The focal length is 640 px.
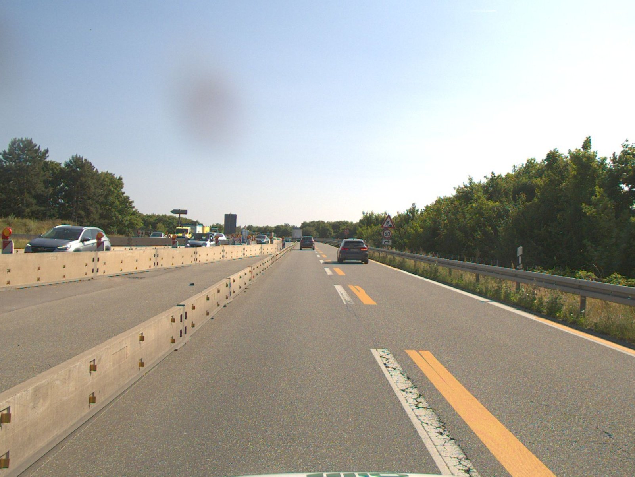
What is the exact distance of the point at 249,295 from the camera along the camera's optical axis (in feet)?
53.2

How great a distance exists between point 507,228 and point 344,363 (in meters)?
23.2

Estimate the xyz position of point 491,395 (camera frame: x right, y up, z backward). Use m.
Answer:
(1.70, -1.46, -6.27)

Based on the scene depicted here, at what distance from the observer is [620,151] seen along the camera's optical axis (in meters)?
24.2

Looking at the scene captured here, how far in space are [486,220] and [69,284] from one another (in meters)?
21.8

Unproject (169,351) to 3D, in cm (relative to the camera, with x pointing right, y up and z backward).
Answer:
(-184, -134, -799)

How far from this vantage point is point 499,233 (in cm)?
2938

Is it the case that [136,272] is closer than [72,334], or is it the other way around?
[72,334]

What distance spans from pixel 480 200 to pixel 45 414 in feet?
107

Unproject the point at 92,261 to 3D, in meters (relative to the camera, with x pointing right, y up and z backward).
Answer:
(-7.33, -0.71, -20.98)

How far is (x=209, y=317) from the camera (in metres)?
11.4

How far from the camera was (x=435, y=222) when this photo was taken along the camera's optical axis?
48.4 m

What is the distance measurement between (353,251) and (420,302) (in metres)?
22.6

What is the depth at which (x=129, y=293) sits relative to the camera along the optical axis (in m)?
16.3

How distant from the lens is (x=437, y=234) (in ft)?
155

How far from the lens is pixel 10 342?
8.77 meters

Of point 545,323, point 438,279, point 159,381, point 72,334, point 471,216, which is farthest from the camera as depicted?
point 471,216

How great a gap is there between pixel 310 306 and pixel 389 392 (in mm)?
7520

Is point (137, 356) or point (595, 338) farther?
point (595, 338)

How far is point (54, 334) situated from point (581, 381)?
7.21 m

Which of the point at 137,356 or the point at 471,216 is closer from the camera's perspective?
the point at 137,356

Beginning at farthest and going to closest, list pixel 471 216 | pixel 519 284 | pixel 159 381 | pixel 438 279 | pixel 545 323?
pixel 471 216
pixel 438 279
pixel 519 284
pixel 545 323
pixel 159 381

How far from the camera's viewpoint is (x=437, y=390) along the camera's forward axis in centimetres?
646
